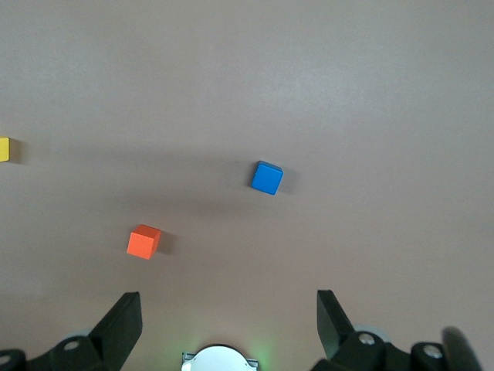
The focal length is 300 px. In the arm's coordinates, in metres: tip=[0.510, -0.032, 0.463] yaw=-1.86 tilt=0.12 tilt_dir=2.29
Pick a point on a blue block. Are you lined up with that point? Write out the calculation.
Blue block: at (267, 178)
Spot straight below the gripper: (255, 166)
Gap right in the image ≈ 0.023 m
Gap up in the image ≈ -0.015 m
Image right, in the arm's axes = (cos(yaw), sin(yaw)) = (cos(-1.86), sin(-1.86)) = (-0.285, -0.958)
Image up, in the arm's axes = (-sin(yaw), cos(yaw)) = (0.958, -0.285)
Move = gap right × image right + gap up × image up = 0.023 × (-0.285, -0.958) + (-0.015) × (0.958, -0.285) = (-0.021, -0.018) m
Goal = tip + move = (0.510, -0.032) + (-0.021, -0.018) = (0.489, -0.050) m
Distance to move = √((-0.021)² + (-0.018)²) = 0.028 m
Lined up (within 0.02 m)? 0.028 ≥ 0.02, so no
